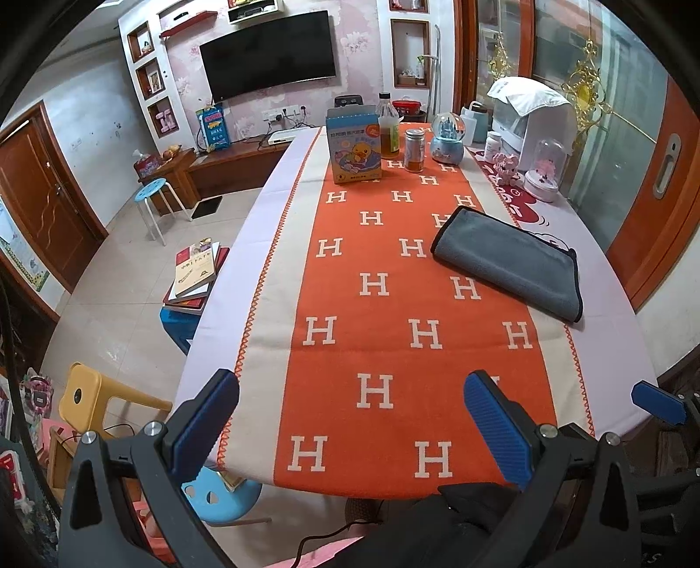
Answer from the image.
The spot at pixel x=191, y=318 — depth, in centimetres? approximately 74.8 cm
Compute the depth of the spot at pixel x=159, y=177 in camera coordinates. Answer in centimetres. approximately 181.3 cm
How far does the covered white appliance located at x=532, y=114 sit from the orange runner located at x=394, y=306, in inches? approximately 26.6 in
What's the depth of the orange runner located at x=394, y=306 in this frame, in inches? approximately 15.7 in
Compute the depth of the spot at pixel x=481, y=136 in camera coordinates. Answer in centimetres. approximately 75.7 cm
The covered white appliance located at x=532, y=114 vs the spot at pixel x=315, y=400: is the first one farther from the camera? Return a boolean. true
